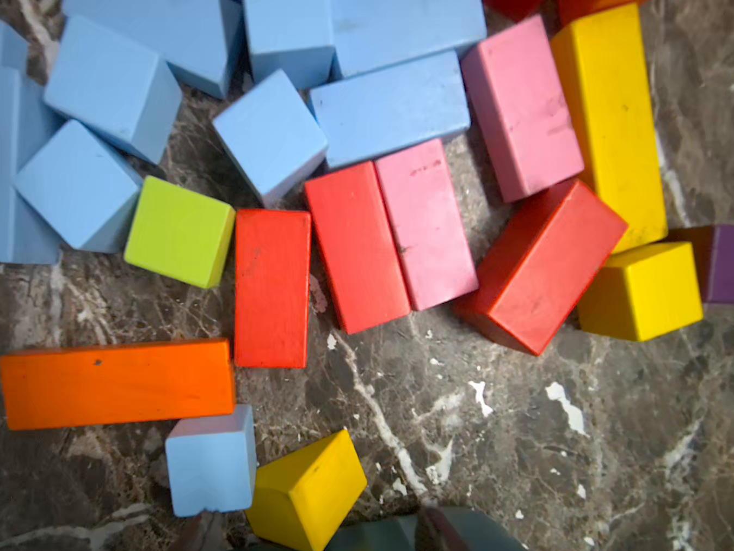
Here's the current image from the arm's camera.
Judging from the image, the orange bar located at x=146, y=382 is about 9.0 centimetres long.
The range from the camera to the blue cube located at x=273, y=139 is 13.0 centimetres.
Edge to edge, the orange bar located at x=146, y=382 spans 3.0 centimetres.
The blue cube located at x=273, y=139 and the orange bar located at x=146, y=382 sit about 10.1 centimetres from each other.
